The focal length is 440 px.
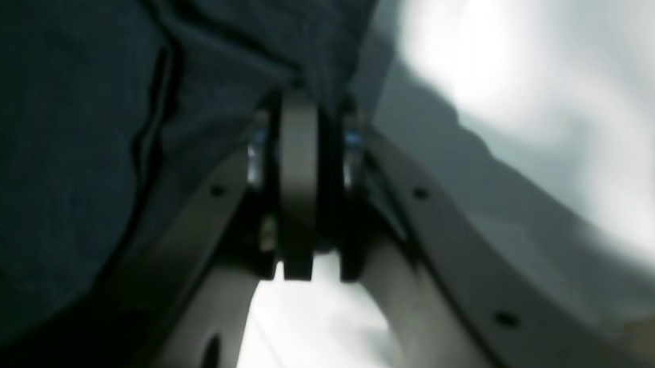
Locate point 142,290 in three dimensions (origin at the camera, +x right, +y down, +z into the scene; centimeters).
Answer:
(-2.6, 1.5, 6.3)

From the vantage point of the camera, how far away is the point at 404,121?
139mm

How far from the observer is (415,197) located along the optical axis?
85mm

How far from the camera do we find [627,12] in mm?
109

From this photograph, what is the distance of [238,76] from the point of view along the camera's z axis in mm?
144

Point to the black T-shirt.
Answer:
(45, 72)

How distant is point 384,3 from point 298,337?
0.395 ft

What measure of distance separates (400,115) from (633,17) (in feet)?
0.211

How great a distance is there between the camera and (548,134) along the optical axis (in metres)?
0.124

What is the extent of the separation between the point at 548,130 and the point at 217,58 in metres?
0.105

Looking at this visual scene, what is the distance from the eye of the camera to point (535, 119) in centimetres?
12.5

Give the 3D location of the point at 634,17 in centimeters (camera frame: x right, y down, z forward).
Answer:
(7.7, -4.2, 10.9)

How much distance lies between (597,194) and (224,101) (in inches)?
4.60

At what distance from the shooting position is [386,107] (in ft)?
0.449

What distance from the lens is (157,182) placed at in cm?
16.8
